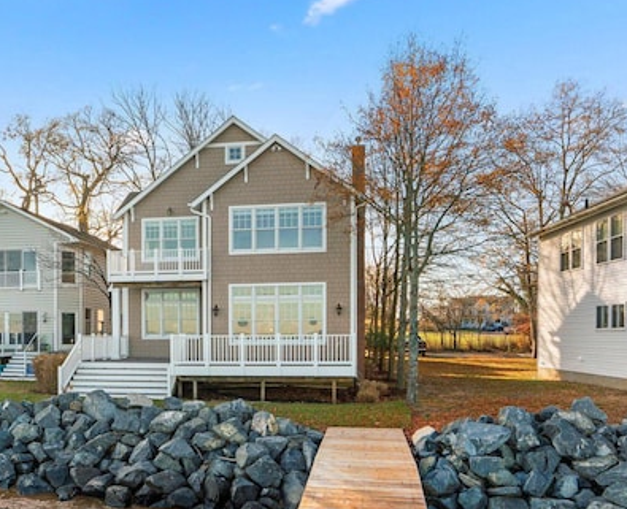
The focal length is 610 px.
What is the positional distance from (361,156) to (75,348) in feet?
29.3

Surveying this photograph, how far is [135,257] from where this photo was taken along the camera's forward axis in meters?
18.4

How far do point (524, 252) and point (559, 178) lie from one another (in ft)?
12.4

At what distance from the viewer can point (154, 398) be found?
1480cm

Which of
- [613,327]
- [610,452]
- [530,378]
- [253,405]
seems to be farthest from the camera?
[530,378]

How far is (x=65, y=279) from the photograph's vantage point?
956 inches

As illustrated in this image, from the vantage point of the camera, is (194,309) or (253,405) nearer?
(253,405)

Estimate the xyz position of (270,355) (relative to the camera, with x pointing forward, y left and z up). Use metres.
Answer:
(15.60, 1.09, -2.54)

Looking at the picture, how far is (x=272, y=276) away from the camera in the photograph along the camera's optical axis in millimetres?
16785

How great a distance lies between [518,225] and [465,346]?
11541 millimetres

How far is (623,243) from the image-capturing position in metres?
16.6

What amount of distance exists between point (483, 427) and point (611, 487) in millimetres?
1848

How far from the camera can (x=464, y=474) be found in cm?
903

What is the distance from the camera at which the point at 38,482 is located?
10342 millimetres

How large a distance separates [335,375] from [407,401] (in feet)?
5.98

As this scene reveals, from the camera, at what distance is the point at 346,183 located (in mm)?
15529

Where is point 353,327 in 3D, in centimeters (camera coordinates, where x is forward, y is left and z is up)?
(1560, -100, -182)

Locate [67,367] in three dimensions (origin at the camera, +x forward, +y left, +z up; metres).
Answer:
(15.54, 6.23, -2.83)

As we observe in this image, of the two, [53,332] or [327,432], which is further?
[53,332]

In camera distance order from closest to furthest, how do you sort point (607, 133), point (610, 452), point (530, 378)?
point (610, 452) → point (530, 378) → point (607, 133)

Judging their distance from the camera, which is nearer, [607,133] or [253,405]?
[253,405]

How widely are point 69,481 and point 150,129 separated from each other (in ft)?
77.5

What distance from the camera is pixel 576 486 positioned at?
8.82m
